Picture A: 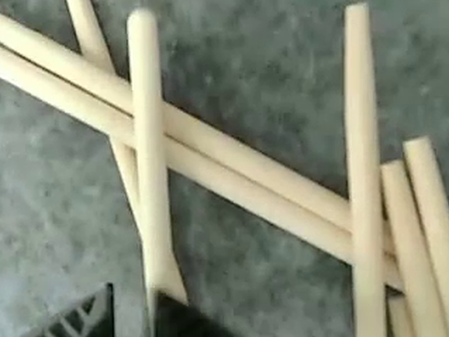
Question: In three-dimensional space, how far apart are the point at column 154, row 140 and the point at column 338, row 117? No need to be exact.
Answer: Approximately 38 millimetres

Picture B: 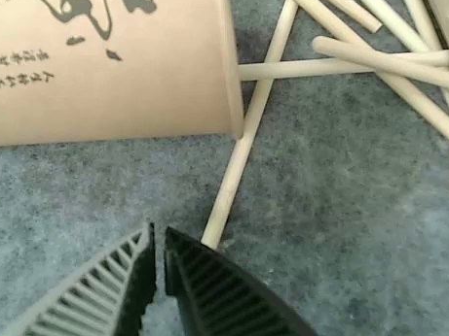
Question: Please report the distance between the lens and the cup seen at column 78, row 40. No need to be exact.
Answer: Approximately 107 millimetres

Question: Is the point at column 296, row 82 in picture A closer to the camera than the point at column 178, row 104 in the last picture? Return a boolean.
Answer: False

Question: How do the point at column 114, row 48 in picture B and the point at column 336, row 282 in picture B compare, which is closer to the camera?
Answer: The point at column 114, row 48 in picture B

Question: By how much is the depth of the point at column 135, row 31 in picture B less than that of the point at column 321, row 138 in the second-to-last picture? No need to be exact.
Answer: 30 millimetres

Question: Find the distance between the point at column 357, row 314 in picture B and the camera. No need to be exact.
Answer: Approximately 151 millimetres

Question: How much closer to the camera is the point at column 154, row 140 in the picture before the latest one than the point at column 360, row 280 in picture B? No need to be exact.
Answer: 21 millimetres

